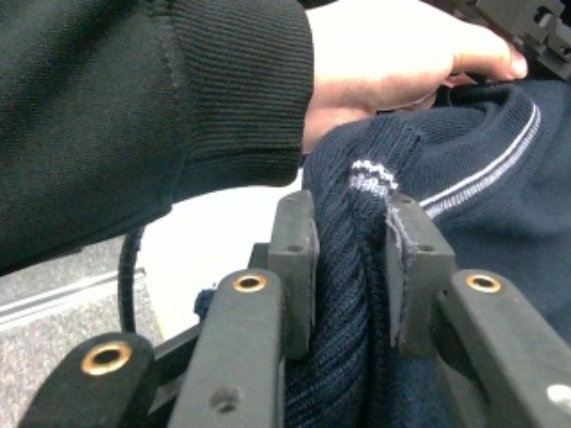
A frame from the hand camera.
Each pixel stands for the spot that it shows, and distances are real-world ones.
[request] distance the spot at pixel (241, 113) and the spot at pixel (457, 405)
No need to be exact.
[reply] Around 116 mm.
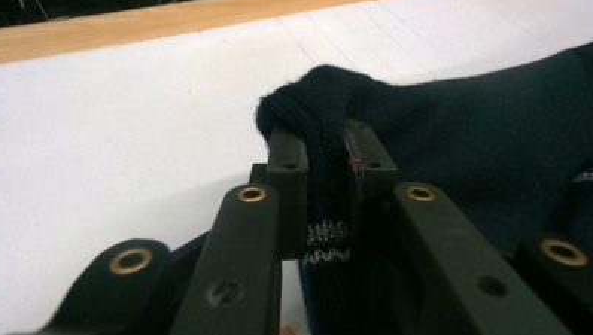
[request] distance the spot at pixel (392, 42) and the spot at pixel (420, 204)
No need to be exact.
[reply] Around 279 mm.
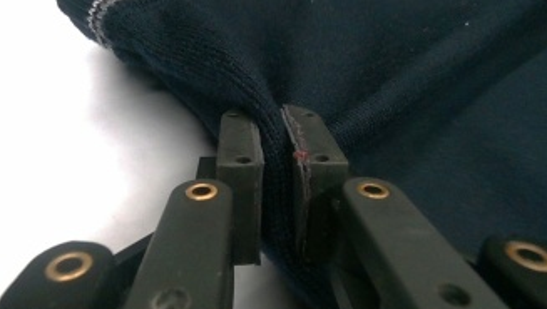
[request] distance the spot at pixel (7, 24) and the spot at pixel (231, 161)
No need to be exact.
[reply] Around 165 mm.
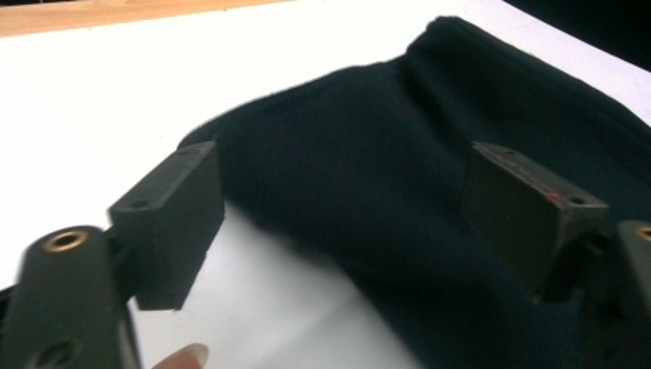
[request] distance the spot at pixel (201, 239) and the spot at pixel (178, 128)
No need to be exact.
[reply] Around 145 mm.
